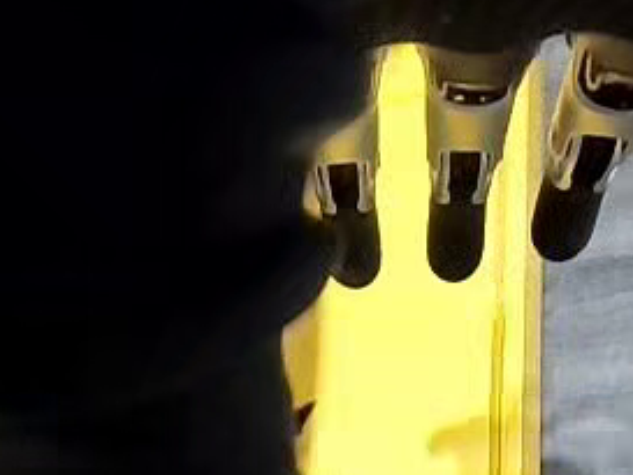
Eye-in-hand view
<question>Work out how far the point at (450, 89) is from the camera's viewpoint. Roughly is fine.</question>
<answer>4 inches</answer>
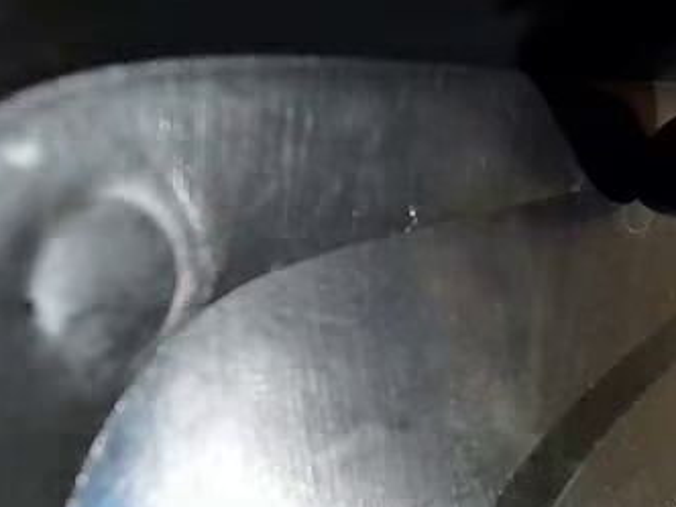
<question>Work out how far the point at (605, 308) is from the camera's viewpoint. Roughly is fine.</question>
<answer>3 inches</answer>
